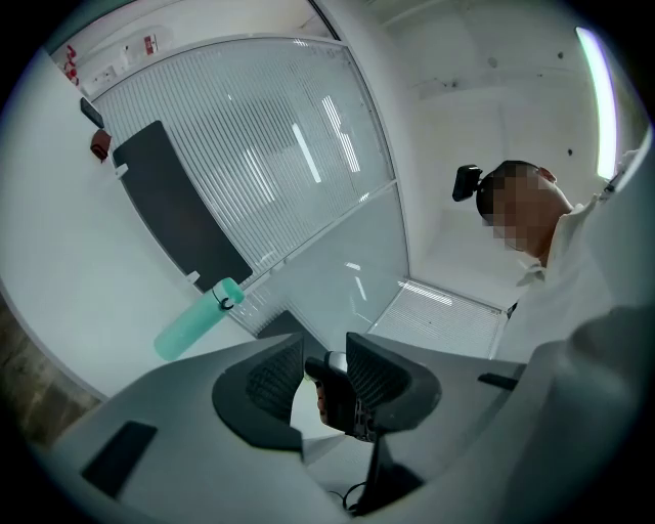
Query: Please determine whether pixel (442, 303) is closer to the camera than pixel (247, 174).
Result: Nope.
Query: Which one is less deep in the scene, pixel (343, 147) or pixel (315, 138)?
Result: Pixel (315, 138).
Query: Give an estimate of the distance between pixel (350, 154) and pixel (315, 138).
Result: Around 27.4 cm.
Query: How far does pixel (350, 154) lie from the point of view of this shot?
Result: Around 91.3 cm.
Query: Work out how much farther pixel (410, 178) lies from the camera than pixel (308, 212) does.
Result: Around 45.8 cm.
